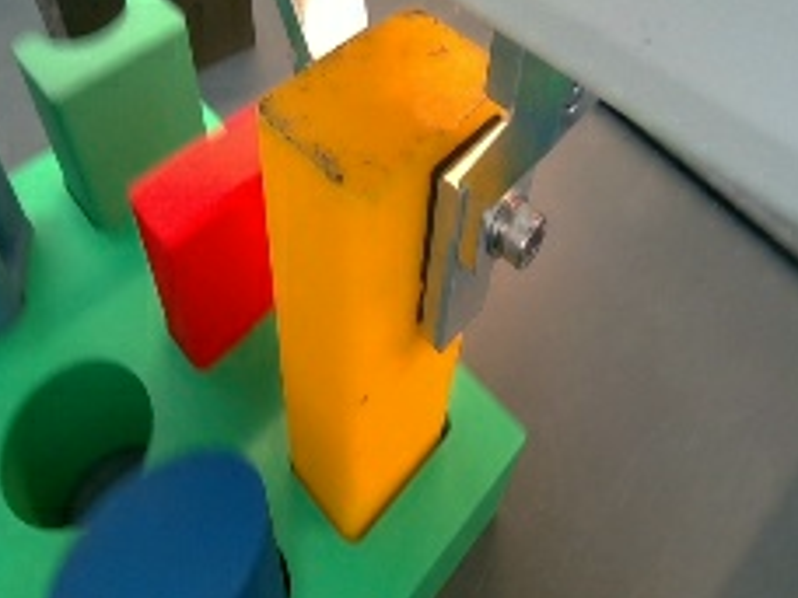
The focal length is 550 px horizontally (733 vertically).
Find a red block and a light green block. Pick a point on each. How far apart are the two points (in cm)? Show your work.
Red block: pixel (197, 236), depth ≈ 16.2 cm
Light green block: pixel (106, 96), depth ≈ 20.2 cm
Gap across the image ≈ 6.5 cm
Depth gap = 20.2 − 16.2 = 4.0 cm
Straight-line distance = √(gap across the image² + depth gap²) = √(6.5² + 4.0²) = 7.6 cm
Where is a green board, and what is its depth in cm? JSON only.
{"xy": [453, 533], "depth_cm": 18.2}
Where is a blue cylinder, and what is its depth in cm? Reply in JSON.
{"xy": [169, 585], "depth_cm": 11.7}
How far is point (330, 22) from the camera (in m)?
0.126
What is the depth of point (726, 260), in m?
0.307
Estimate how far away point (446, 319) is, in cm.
13.2
